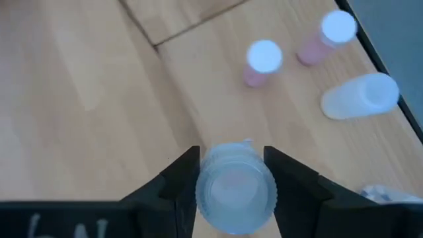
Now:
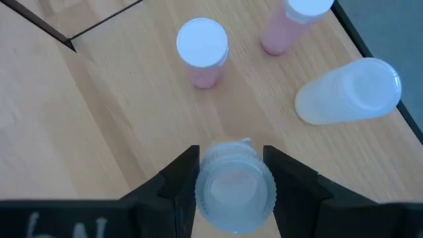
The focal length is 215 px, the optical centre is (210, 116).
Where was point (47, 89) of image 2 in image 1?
[126, 80]
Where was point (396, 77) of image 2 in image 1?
[395, 85]
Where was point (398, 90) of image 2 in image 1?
[396, 93]
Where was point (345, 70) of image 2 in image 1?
[360, 80]
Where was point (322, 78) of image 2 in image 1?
[343, 84]
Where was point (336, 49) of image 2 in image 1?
[356, 63]
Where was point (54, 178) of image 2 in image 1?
[128, 148]
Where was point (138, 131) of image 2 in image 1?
[202, 115]
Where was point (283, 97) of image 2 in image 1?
[312, 97]
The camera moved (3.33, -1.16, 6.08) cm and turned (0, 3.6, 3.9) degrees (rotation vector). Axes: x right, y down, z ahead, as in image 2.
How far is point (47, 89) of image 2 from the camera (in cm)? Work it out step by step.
Same point in image 1: (126, 80)
Lens distortion: small
Corrected for the turn = (126, 80) rotated by (0, -3.6, -3.9) degrees = (108, 85)
Disparity in x = 108 − 47 = 61 px
Pixels from centre = 108 − 210 = -102 px
Depth = (focal length × move right − pixels from centre × move ahead) ÷ disparity = (215 × 3.33 − (-102) × 6.08) ÷ 61 = (715.95 − (-620.16)) ÷ 61 = 1336.11 ÷ 61 = 21.9 cm
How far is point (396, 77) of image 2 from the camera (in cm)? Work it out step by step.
Same point in image 1: (395, 85)
Lens distortion: small
Corrected for the turn = (395, 85) rotated by (0, -3.6, -3.9) degrees = (370, 75)
Disparity in x = 370 − 396 = -26 px
Pixels from centre = 370 − 210 = 160 px
Depth = (focal length × move right − pixels from centre × move ahead) ÷ disparity = (215 × 3.33 − 160 × 6.08) ÷ (-26) = (715.95 − 972.8) ÷ (-26) = -256.85 ÷ (-26) = 9.9 cm
